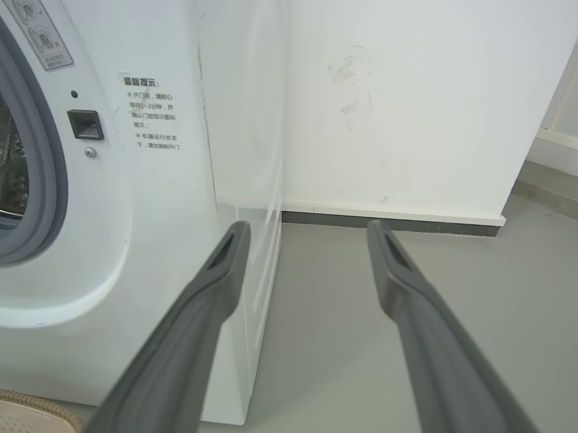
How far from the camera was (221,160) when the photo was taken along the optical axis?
0.24 m

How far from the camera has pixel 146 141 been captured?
0.697 feet

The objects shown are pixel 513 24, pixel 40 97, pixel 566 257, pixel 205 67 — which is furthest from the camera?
pixel 566 257

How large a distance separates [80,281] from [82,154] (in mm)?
163

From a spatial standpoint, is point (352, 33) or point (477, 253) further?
point (477, 253)

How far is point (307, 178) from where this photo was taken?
2.974 feet

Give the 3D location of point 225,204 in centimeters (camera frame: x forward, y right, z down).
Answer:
(26.6, -5.6, -1.1)

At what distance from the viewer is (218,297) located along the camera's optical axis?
8.4cm

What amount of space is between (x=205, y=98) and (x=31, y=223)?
0.757ft

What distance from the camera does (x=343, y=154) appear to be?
0.85m

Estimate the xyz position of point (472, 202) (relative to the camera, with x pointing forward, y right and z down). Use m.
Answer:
(0.875, 0.561, -0.042)

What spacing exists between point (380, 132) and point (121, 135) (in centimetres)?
71.6

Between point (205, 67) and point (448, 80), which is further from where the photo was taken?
point (448, 80)

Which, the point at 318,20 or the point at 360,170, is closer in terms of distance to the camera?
the point at 318,20

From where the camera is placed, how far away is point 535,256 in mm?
850

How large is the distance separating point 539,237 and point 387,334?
705mm

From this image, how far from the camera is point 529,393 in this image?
0.52 m

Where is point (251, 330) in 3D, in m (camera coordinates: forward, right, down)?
(0.458, -0.057, 0.173)

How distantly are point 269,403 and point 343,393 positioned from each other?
13.3 centimetres

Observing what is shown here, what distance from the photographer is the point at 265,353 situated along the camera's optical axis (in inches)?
23.81

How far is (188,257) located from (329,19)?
66.9cm

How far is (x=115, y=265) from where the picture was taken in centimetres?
29.8

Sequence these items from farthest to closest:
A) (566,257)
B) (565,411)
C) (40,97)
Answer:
(566,257), (565,411), (40,97)
